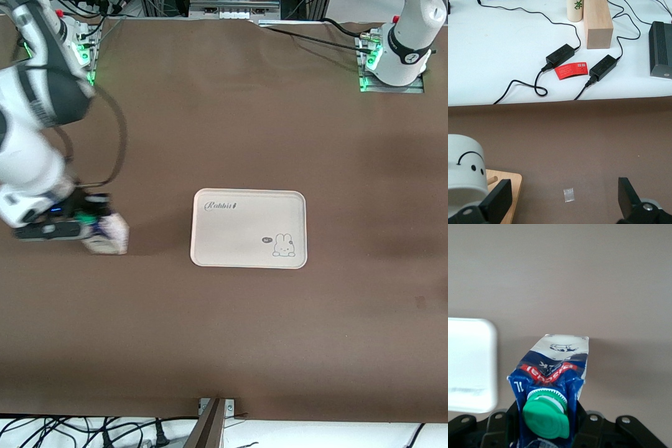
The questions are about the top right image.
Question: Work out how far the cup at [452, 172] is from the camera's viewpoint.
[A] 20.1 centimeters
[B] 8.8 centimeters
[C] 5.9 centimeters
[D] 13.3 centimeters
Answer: [A]

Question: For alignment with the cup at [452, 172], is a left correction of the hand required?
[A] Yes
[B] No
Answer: [A]

